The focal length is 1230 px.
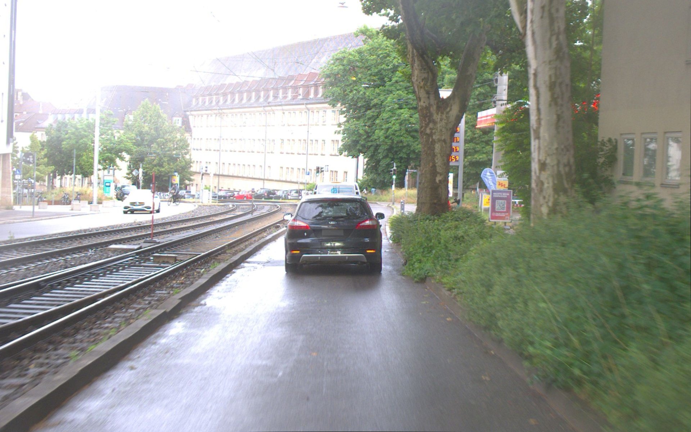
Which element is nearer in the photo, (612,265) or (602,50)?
(612,265)

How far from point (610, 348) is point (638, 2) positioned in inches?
1007

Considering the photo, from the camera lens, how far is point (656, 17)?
1193 inches

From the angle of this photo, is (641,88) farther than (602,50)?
No

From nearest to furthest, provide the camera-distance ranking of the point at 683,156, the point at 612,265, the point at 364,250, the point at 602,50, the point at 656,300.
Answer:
the point at 656,300 → the point at 612,265 → the point at 364,250 → the point at 683,156 → the point at 602,50

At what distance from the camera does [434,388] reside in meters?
9.56

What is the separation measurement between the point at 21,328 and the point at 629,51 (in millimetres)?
22973

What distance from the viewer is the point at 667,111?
96.0 ft

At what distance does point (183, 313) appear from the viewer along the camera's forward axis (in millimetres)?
15234

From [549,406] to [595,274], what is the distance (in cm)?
105

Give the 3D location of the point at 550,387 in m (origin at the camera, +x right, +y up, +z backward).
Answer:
(1.53, -1.29, -9.10)

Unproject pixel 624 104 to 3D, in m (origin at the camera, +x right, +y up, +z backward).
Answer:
(7.40, 2.78, -32.41)

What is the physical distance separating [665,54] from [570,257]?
21183mm

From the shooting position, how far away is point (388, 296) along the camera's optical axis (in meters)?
18.4

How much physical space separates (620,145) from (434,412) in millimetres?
24859

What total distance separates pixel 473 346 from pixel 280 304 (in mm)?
5341

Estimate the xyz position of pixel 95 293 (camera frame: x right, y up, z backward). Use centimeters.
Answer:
(-373, -122, -1857)

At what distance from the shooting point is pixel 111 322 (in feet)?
48.5

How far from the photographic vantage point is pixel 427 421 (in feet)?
27.6

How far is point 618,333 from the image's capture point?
7578mm

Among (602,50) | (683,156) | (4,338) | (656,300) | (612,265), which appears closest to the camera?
(656,300)

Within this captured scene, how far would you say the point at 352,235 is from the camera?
21772 mm

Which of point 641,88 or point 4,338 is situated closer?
point 4,338
